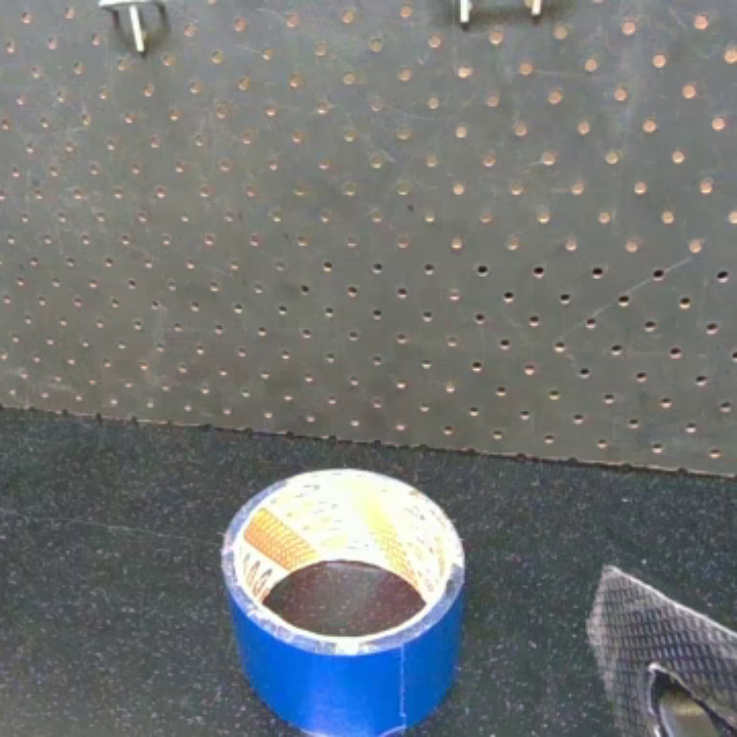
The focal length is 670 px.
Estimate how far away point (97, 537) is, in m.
0.342
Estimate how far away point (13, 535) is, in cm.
34.7
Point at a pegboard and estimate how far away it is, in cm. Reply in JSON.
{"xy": [543, 236], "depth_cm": 32.0}
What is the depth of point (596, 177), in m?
0.303
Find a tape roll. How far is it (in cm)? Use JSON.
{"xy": [344, 684], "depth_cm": 22.3}
